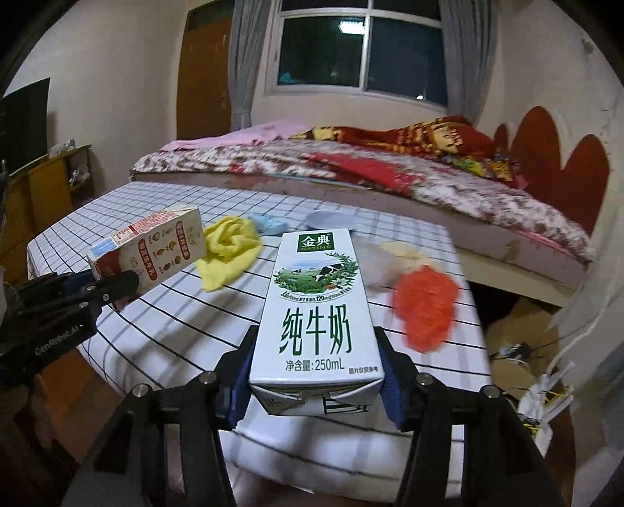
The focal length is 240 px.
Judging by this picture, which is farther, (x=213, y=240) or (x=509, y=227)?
(x=509, y=227)

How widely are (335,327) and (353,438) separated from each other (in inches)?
4.55

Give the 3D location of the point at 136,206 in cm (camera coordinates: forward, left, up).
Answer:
(52.5, 50.3, 17.8)

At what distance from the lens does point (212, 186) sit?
2.352 ft

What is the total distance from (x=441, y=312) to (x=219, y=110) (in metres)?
2.573

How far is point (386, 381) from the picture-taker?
0.270 feet

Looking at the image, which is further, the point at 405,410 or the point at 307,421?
the point at 307,421

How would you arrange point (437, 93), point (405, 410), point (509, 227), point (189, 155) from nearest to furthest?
point (405, 410) < point (509, 227) < point (189, 155) < point (437, 93)

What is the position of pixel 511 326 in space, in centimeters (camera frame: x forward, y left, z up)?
(69.7, -79.0, -22.9)

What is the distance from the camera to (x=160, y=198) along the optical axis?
57.4cm

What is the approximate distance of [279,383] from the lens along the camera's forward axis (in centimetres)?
8.2

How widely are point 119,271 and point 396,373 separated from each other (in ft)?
0.630

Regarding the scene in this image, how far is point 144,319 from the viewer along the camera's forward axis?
230mm

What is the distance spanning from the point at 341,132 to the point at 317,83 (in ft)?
3.067

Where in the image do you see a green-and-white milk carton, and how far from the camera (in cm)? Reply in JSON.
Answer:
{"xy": [318, 312], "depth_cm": 11.2}

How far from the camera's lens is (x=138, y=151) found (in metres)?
1.877

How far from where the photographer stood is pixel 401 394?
0.067 metres

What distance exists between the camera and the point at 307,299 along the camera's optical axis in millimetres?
120
